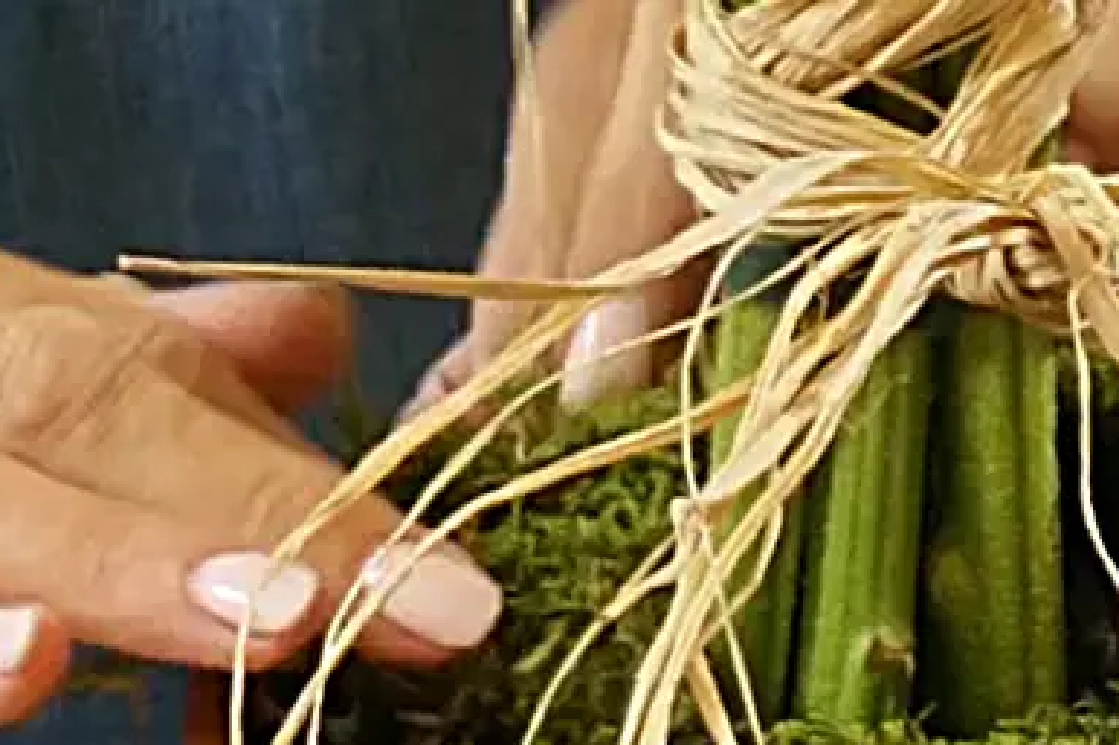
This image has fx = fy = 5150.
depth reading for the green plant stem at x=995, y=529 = 60.8 centimetres.
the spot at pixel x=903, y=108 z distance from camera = 58.7 centimetres.
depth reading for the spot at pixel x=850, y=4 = 56.9 centimetres.
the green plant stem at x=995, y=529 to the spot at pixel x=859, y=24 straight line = 6.7 centimetres.
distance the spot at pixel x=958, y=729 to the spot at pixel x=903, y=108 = 7.6 centimetres.
